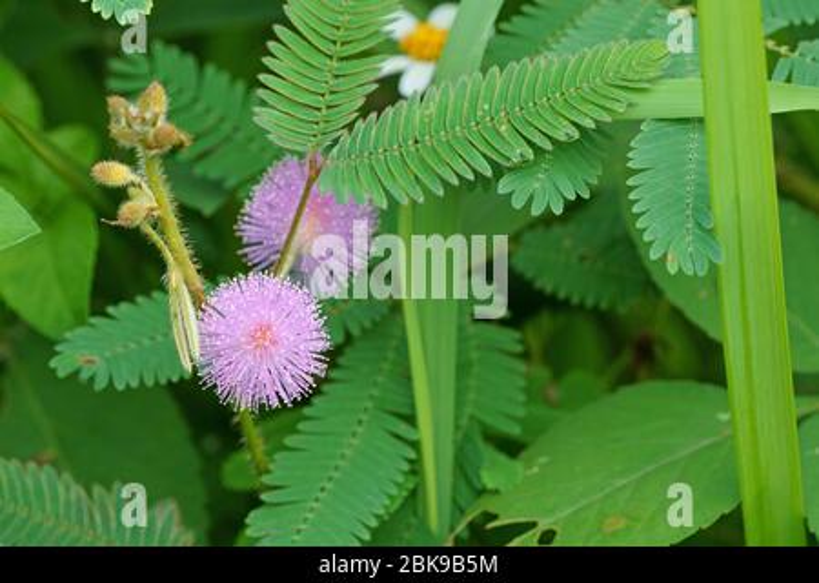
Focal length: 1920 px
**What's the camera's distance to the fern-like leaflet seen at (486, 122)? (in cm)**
26.8 cm

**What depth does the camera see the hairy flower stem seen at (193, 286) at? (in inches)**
10.4 in

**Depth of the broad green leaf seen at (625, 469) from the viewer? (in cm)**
29.4 cm

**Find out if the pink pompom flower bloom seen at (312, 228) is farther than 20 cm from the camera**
Yes

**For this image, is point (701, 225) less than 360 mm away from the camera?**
Yes

